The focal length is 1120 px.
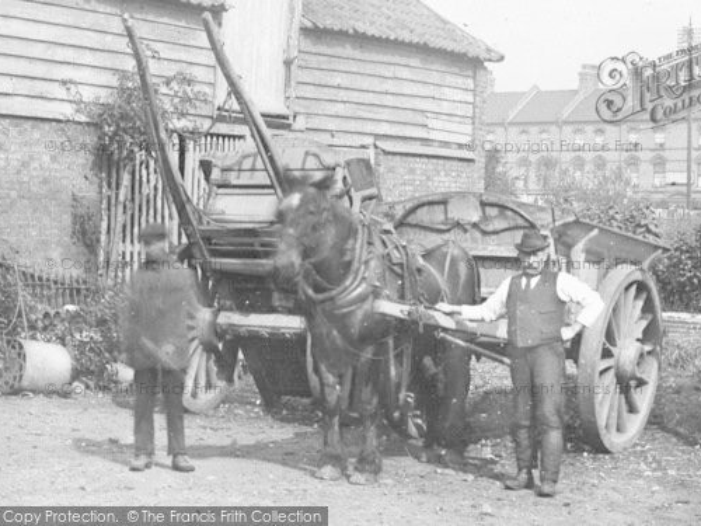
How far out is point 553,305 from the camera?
739cm

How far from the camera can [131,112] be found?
1411 cm

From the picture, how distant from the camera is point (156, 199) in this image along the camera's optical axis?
1437cm

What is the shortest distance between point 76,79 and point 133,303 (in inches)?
307

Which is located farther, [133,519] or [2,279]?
[2,279]

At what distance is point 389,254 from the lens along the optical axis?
7.84m

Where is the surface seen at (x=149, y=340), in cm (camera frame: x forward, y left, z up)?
(744, 133, -51)

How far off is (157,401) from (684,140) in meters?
61.4

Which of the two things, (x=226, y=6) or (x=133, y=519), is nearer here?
(x=133, y=519)

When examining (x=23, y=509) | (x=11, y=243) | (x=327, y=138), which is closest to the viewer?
(x=23, y=509)

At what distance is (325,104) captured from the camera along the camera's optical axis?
17.6m

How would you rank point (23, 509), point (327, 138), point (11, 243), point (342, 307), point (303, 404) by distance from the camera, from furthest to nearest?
point (327, 138)
point (11, 243)
point (303, 404)
point (342, 307)
point (23, 509)

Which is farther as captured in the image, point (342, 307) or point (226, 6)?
point (226, 6)

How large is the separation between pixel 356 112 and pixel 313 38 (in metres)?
1.41

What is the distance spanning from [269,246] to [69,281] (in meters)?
5.39

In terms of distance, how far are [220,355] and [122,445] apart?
100cm

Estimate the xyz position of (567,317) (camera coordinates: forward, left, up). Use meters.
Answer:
(7.92, -1.53, -0.39)

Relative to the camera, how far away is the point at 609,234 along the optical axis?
938cm

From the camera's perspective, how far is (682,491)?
7526mm

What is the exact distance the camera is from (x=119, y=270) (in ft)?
45.3

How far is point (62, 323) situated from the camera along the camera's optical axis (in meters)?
11.9

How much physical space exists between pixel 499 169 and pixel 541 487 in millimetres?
56453

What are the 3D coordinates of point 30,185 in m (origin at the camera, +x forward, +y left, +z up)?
(13.95, 3.96, 0.95)
